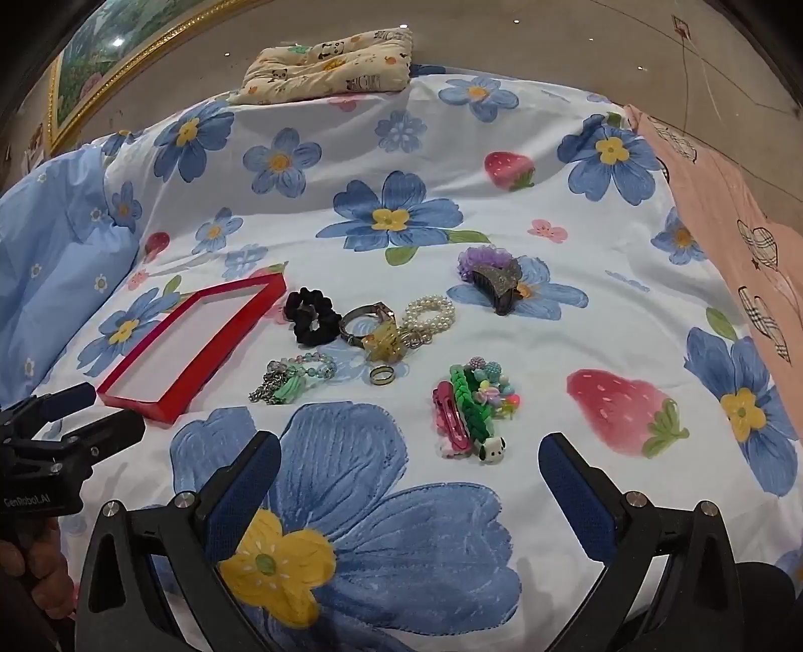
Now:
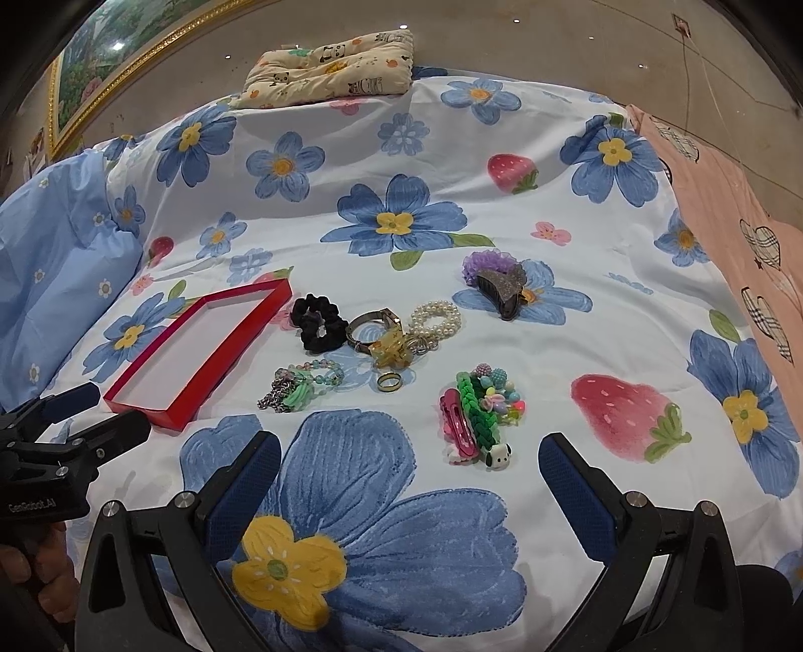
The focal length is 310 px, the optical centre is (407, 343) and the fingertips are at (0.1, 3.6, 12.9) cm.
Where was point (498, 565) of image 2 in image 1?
[491, 562]
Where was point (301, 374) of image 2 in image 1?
[293, 367]
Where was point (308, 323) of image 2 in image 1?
[302, 317]
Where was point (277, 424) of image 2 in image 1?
[268, 416]
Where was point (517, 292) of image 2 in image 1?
[512, 287]
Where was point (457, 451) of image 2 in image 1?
[450, 445]
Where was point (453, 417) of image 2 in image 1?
[446, 410]
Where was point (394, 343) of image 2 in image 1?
[387, 336]
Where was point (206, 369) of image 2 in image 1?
[199, 362]
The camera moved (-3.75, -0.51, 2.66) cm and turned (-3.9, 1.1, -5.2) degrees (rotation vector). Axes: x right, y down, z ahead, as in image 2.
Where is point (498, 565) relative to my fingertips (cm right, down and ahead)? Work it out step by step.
Match in image 1: (491, 562)
Lens distortion: too large to triangulate
Estimated depth ≈ 14.2 cm
Right of the camera ≈ 5.3 cm
Down from the camera ≈ 13.1 cm
Offset = (right, down, depth) - fingertips = (5.3, 13.1, 14.2) - (0.1, 3.6, 12.9) = (5.2, 9.5, 1.3) cm
Would closing now pinch that exact spot? no
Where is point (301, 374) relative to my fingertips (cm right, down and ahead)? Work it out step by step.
Match in image 1: (293, 367)
Lens distortion: too large to triangulate
Estimated depth ≈ 27.9 cm
Right of the camera ≈ -10.1 cm
Down from the camera ≈ 2.9 cm
Offset = (right, down, depth) - fingertips = (-10.1, 2.9, 27.9) - (0.1, 3.6, 12.9) = (-10.2, -0.7, 15.0) cm
Would closing now pinch that exact spot? no
